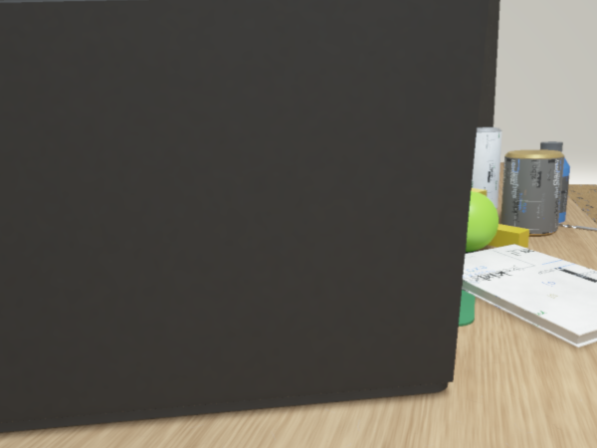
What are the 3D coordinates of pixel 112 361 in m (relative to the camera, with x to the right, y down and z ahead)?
(-0.105, 0.078, 0.268)

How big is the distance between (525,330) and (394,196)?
0.21 m

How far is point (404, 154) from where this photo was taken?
23.5 cm

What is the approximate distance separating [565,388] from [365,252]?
16.7 centimetres

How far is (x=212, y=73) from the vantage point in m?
0.22

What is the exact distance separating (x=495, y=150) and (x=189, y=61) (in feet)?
2.06

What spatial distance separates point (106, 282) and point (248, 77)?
13.0 cm

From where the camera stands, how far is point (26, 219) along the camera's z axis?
23.6 centimetres

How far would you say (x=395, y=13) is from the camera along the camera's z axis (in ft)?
0.69

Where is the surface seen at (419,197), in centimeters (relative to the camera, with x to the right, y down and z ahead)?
(6.4, -1.4, 24.3)

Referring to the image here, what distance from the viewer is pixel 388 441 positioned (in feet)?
0.84

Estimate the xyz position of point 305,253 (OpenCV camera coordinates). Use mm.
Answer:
(4, 16, 251)

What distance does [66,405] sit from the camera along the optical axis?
277 mm

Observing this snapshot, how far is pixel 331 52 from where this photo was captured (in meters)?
0.21

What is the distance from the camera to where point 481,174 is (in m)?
0.73

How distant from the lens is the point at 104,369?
0.886 feet

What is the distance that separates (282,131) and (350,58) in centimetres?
4.7

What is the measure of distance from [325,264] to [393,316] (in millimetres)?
53
